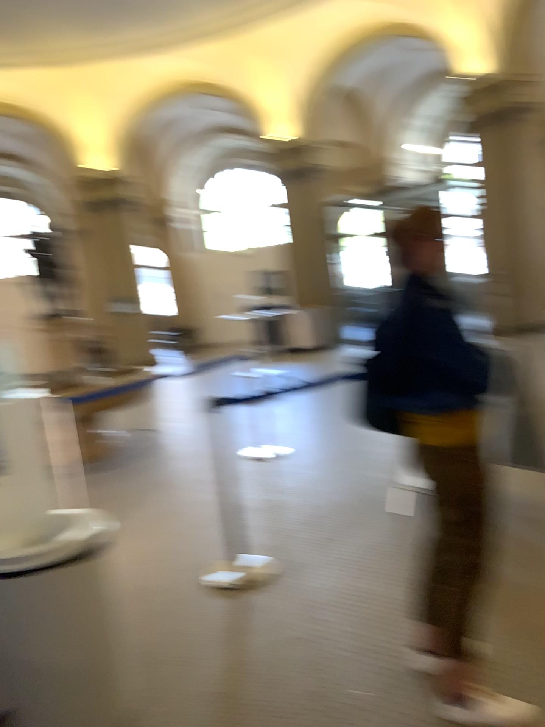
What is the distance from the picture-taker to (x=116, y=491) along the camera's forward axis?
4.80m

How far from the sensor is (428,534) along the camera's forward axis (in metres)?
2.13

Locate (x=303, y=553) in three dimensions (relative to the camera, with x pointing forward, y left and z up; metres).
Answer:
(3.33, -0.17, -1.05)

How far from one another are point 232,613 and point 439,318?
1.76m

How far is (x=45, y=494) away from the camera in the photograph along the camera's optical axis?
2559 millimetres

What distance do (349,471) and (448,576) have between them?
2.76 m

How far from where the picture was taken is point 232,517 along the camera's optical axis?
13.3ft

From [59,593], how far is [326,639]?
1103mm

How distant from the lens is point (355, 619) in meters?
2.61

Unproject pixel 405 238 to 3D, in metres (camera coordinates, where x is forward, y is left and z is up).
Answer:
(1.89, -0.41, 0.38)

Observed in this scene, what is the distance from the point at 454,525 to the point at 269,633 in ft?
3.65

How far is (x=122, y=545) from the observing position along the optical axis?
3738mm

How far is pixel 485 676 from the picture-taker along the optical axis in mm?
2227

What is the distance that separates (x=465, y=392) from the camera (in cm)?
188

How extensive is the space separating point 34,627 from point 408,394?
1447mm

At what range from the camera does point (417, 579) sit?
7.38ft

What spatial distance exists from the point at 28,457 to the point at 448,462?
5.56 feet

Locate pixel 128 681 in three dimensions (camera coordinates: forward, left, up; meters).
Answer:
(2.37, 0.57, -1.25)
